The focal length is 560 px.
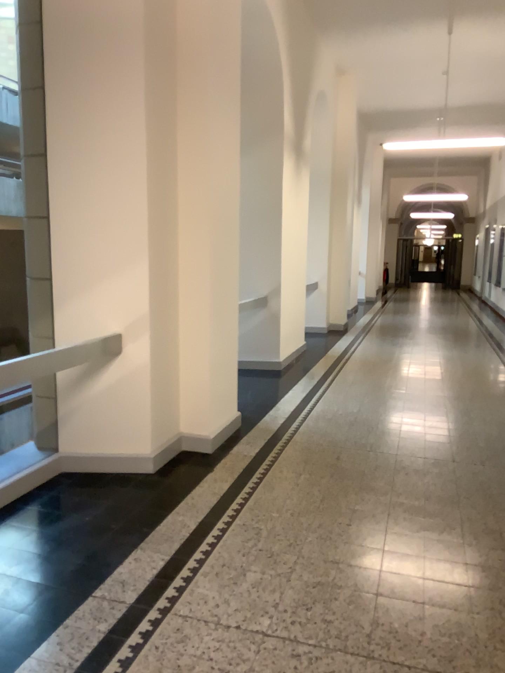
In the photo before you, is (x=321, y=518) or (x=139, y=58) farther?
(x=139, y=58)

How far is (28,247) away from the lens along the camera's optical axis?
367cm

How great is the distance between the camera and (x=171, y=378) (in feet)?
13.1

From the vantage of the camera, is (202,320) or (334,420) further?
(334,420)

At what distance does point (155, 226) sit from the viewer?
145 inches

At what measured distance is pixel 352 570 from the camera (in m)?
2.66

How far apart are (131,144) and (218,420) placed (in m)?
2.19

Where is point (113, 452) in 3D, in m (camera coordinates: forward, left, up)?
(3.79, 0.95, -0.80)

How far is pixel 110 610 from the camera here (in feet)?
7.67

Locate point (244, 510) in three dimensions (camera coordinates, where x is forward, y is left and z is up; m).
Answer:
(3.28, 0.05, -1.03)

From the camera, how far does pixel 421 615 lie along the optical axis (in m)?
2.34

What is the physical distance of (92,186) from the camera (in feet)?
11.6

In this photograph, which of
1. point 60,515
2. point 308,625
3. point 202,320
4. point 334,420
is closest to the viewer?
point 308,625

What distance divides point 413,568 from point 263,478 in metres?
1.26

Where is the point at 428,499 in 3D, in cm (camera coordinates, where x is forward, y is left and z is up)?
(344, -108, -102)

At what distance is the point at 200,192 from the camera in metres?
4.06

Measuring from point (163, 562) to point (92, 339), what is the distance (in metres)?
1.52

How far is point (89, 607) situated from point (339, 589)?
43.0 inches

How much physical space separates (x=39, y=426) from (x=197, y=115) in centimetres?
242

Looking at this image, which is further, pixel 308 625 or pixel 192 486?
pixel 192 486

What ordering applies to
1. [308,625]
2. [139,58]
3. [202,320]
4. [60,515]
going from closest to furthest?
[308,625], [60,515], [139,58], [202,320]

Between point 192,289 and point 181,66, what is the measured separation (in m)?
1.54

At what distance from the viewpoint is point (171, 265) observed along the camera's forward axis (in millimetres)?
3904
